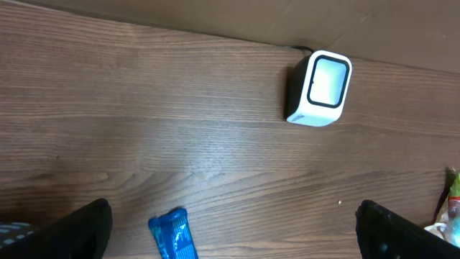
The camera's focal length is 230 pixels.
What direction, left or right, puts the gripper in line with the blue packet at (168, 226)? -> Left.
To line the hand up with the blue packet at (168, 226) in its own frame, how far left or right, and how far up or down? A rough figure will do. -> Left by 10 cm, down by 22 cm.
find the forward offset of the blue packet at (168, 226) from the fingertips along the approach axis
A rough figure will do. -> 18 cm.
